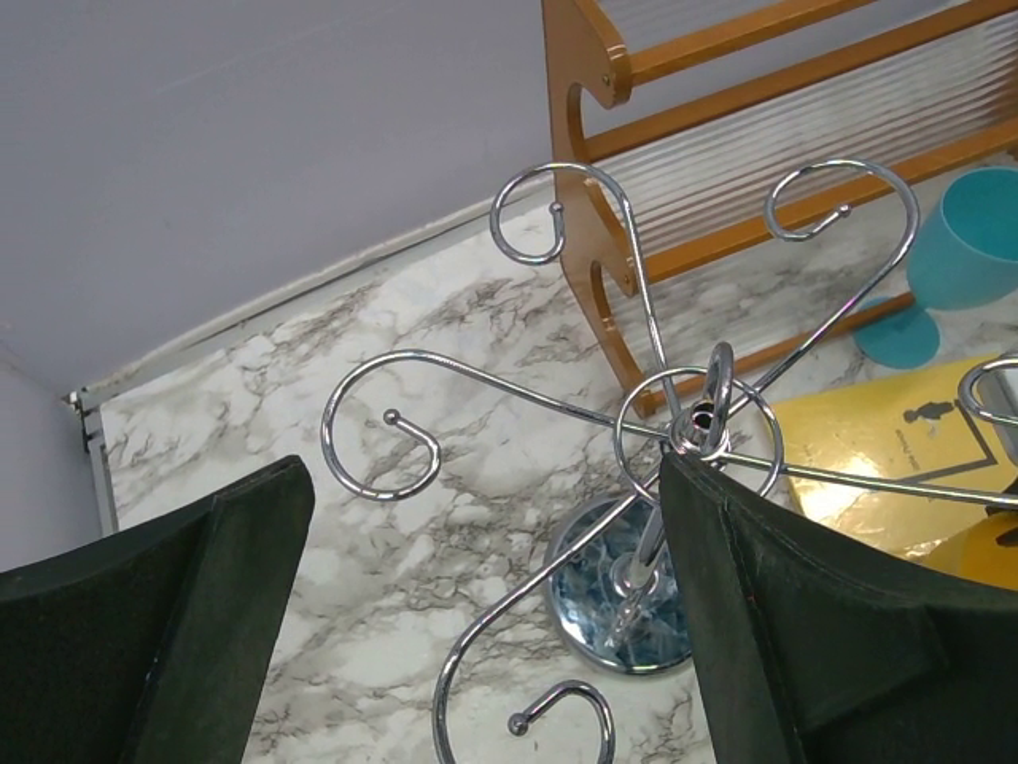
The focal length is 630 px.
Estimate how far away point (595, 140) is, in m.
0.492
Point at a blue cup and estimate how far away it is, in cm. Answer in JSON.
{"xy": [963, 258], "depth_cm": 41.8}
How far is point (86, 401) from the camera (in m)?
0.650
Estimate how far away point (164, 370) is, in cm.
65.6
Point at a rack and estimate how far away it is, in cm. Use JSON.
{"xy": [916, 96], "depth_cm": 68.1}
